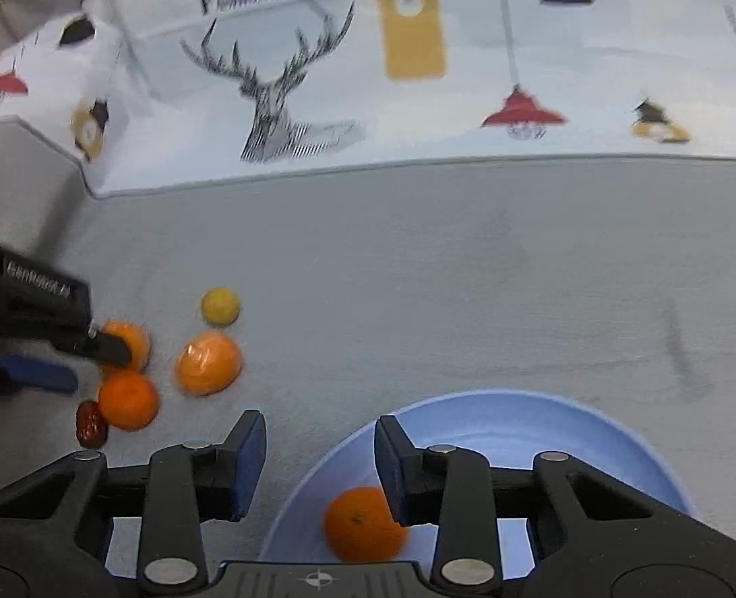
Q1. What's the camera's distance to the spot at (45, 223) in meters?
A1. 0.388

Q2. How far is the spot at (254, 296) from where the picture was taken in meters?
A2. 0.350

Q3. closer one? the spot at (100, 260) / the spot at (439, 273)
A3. spot at (439, 273)

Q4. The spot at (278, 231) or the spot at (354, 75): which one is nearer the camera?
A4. spot at (278, 231)

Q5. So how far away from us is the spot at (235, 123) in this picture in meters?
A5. 0.516

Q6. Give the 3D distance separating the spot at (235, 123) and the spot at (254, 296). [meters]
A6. 0.261

